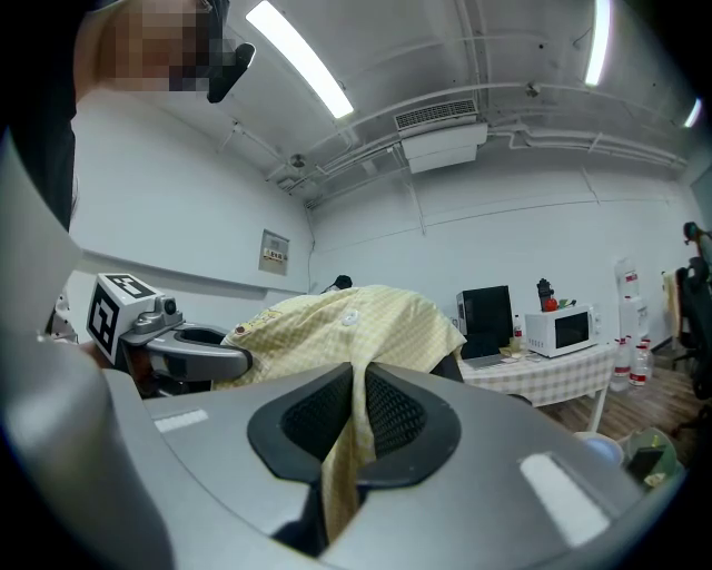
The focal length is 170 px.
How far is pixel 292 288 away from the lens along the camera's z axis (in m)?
2.394

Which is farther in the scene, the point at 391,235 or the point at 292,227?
the point at 292,227

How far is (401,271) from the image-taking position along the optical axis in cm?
206.6

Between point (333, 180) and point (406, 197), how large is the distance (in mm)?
1290

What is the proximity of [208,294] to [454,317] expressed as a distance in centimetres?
266.5

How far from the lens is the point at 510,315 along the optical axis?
104.4 cm

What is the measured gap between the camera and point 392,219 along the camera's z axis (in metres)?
2.218

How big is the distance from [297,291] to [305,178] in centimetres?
171.8

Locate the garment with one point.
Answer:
[344, 324]

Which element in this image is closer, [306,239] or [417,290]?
[417,290]

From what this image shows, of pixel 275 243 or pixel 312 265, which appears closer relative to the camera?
pixel 275 243

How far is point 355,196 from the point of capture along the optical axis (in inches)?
101.00

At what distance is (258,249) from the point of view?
1953 millimetres

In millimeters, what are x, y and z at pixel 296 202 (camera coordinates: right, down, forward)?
(-1061, -1347, 2620)

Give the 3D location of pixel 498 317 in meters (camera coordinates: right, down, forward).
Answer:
(1.101, 0.289, 1.084)

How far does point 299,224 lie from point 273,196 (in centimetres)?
62.8

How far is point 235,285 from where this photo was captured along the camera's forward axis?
171.4 cm

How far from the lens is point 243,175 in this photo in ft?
5.693
